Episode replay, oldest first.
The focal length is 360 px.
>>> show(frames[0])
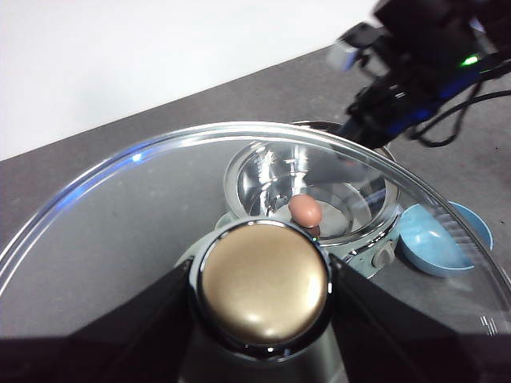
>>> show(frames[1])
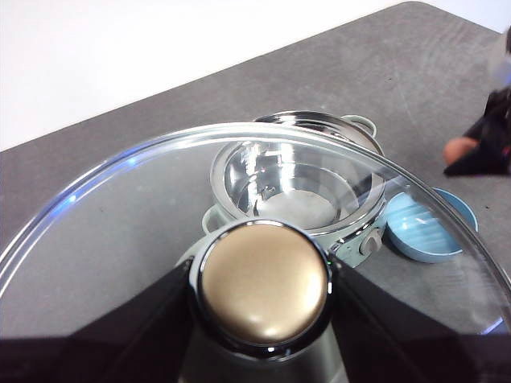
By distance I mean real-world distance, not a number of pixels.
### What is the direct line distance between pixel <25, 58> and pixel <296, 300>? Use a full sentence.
The actual distance between pixel <25, 58> and pixel <296, 300> is close to 0.784 metres.

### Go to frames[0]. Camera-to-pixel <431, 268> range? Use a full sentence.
Pixel <431, 268> is at a depth of 0.501 metres.

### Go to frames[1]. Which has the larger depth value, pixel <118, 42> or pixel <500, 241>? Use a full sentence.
Comparing pixel <118, 42> with pixel <500, 241>, the object at greater depth is pixel <118, 42>.

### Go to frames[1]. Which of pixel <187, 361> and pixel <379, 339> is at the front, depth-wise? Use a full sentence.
Weighing pixel <187, 361> against pixel <379, 339> for camera distance, the nearer is pixel <379, 339>.

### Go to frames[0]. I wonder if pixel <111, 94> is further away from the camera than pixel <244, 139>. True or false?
true

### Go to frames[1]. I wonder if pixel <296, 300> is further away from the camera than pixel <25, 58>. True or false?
false

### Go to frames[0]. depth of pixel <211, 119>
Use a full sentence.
The camera sees pixel <211, 119> at a depth of 0.827 metres.

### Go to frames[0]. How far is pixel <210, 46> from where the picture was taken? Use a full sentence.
Pixel <210, 46> lies at roughly 0.852 metres from the camera.

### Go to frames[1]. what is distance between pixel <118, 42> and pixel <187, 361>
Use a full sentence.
Measured in 3D, the distance from pixel <118, 42> to pixel <187, 361> is 0.781 metres.

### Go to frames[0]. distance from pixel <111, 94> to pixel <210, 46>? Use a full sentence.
Going straight from pixel <111, 94> to pixel <210, 46> covers 0.248 metres.

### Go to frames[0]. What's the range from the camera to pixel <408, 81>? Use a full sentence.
The depth at pixel <408, 81> is 0.351 metres.

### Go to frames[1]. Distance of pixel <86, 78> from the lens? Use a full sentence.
Looking through the camera, pixel <86, 78> is about 0.775 metres away.

